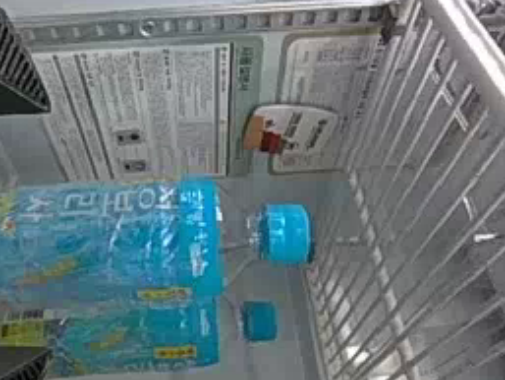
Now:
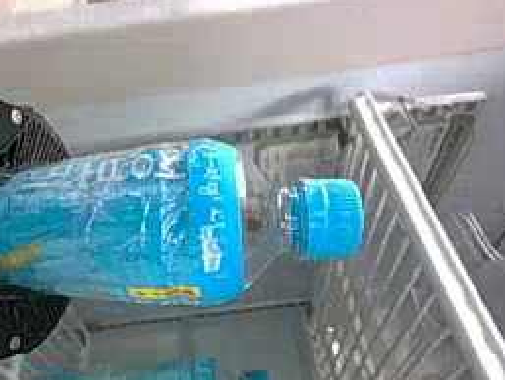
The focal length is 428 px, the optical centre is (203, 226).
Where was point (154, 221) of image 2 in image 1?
moved
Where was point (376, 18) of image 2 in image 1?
out of view
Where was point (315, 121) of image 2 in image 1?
[359, 6]
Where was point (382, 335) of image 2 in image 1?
[413, 259]
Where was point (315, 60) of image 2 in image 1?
out of view
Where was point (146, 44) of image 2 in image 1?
out of view
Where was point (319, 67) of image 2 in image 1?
out of view
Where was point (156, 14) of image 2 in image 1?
out of view
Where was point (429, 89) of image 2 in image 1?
out of view
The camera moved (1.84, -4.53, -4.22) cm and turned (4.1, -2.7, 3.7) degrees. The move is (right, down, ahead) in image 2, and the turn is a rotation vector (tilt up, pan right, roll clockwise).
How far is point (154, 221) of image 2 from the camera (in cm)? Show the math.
In image 1: it moved, so can't triangulate
Depth by eye ≈ 11.7 cm
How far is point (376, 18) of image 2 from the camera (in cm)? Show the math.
In image 1: out of view, so can't triangulate
Depth by eye ≈ 25.2 cm
